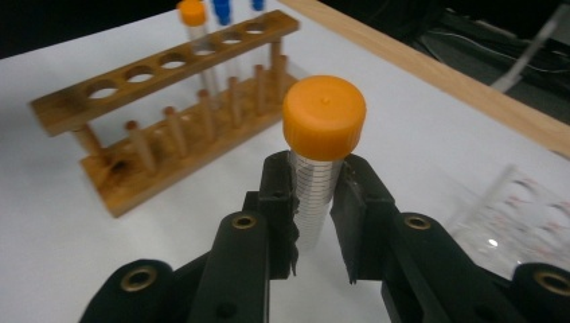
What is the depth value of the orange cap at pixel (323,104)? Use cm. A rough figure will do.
6 centimetres, roughly.

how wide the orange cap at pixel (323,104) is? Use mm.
Around 16 millimetres across.

